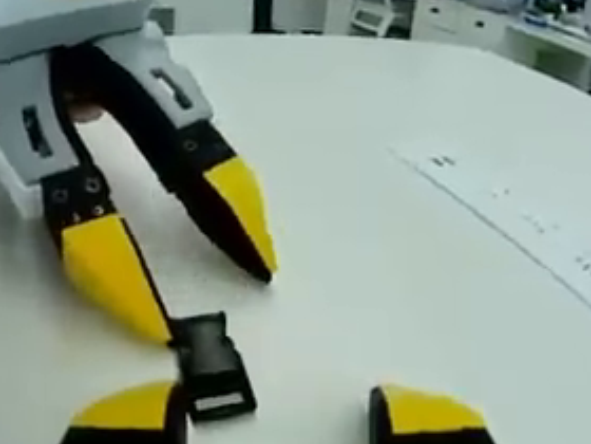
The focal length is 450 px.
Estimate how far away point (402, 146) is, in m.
0.32
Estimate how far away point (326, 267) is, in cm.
19.1
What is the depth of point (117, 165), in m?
0.26
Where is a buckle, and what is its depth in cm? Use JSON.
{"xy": [214, 366], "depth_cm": 13.0}
